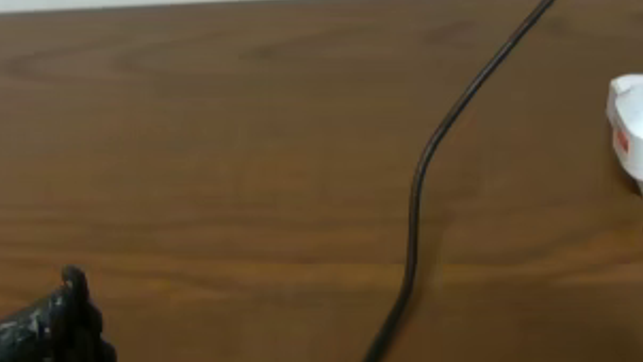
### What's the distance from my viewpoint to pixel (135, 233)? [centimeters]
38.6 centimeters

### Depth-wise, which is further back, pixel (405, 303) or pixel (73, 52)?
pixel (73, 52)

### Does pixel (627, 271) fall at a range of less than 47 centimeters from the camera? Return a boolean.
true

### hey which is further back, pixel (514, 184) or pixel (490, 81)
pixel (490, 81)

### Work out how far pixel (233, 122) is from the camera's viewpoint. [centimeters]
46.1 centimeters

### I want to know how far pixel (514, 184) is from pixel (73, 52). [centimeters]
38.3 centimeters

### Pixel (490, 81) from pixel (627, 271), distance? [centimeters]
18.7 centimeters

